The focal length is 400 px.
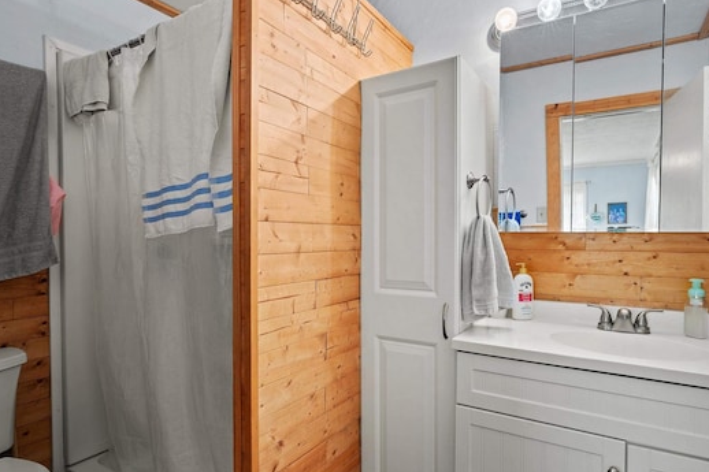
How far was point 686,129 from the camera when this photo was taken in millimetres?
1357

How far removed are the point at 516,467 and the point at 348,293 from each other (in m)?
0.78

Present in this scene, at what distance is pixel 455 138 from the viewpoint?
1345 mm

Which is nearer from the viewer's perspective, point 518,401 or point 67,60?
point 518,401

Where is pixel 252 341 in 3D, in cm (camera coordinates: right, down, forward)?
(-27, 29, 110)

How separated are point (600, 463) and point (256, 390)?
990 mm

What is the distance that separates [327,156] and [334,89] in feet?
0.82

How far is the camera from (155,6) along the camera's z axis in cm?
207

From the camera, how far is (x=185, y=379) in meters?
1.49

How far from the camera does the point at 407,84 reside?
1.44 m

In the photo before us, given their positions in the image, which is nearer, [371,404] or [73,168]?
[371,404]

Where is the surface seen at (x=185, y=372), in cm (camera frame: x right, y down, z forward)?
(-61, 50, 149)

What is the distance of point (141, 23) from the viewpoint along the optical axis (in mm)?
2086

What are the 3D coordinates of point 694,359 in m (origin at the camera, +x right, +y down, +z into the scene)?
(1.06, 0.38, 1.18)

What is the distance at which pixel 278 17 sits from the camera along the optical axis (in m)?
1.18

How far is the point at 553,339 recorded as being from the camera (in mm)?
1372

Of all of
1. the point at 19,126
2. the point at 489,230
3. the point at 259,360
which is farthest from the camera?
the point at 19,126

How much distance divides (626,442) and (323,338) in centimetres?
94

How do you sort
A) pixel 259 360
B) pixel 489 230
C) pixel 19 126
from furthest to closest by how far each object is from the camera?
pixel 19 126, pixel 489 230, pixel 259 360

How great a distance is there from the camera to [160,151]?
1.45 m

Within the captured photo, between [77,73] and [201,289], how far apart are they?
116 centimetres

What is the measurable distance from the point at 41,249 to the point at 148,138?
0.70 meters

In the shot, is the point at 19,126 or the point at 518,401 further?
the point at 19,126
